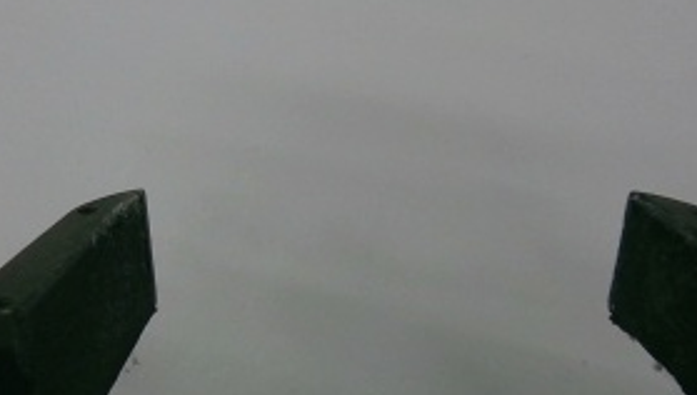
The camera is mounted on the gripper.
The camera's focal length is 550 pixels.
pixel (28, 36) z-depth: 7 inches
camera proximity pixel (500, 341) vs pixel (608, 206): Pixel (500, 341)
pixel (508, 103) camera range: 7 inches
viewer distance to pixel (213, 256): 5 inches
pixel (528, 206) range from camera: 6 inches
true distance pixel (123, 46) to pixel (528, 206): 5 inches
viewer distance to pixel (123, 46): 7 inches
